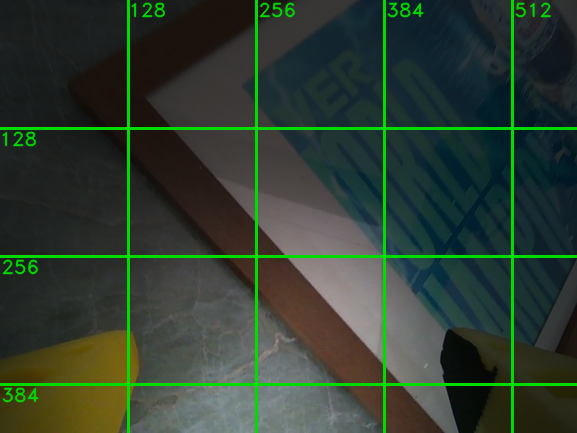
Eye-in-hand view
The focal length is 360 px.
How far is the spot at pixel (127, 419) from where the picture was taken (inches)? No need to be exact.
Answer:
Approximately 6 inches.
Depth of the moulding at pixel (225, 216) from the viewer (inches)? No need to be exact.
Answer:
Approximately 7 inches.
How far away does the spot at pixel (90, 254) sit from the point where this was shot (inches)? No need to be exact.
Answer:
Approximately 6 inches.
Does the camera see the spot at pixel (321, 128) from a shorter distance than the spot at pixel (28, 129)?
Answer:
No.
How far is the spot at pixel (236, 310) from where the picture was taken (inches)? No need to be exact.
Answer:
Approximately 7 inches.
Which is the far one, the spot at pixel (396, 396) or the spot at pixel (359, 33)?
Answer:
The spot at pixel (359, 33).
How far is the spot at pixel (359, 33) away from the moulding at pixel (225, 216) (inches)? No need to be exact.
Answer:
Approximately 6 inches.
